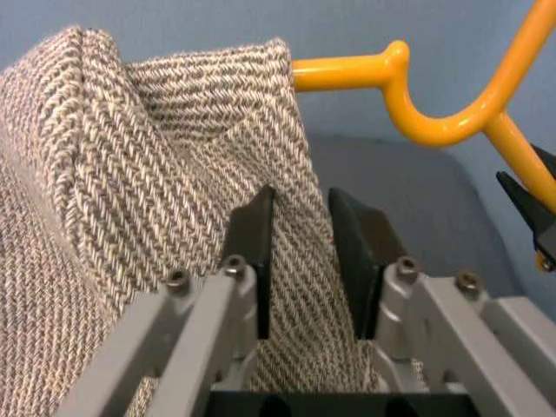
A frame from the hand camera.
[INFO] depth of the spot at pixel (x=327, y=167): 55 centimetres
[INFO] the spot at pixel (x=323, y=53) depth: 50 centimetres
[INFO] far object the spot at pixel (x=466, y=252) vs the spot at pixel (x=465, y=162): The spot at pixel (x=465, y=162)
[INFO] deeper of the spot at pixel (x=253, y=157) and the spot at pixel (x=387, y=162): The spot at pixel (x=387, y=162)
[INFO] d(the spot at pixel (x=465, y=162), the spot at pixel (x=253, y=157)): 60 centimetres
